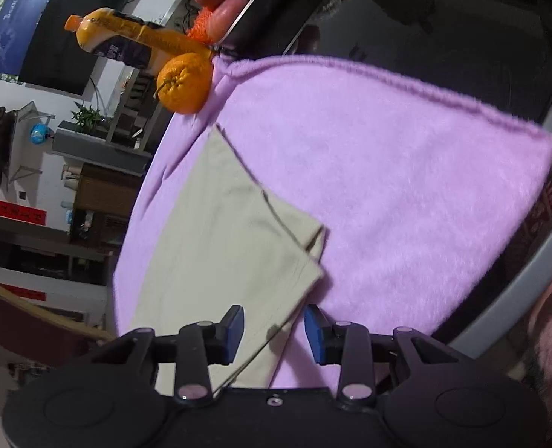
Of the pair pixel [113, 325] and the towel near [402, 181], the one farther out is pixel [113, 325].
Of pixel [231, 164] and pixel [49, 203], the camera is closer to pixel [231, 164].
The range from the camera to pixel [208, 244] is 26.6 centimeters.
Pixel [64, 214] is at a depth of 229.9 centimeters.
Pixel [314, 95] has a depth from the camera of 20.9 centimeters.
